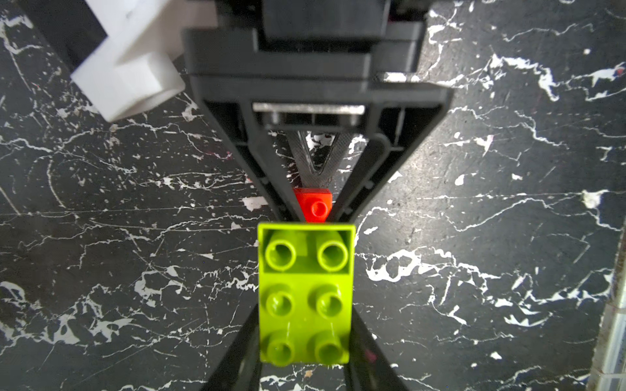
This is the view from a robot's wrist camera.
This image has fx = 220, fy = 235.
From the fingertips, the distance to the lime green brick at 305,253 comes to 1.2 inches.
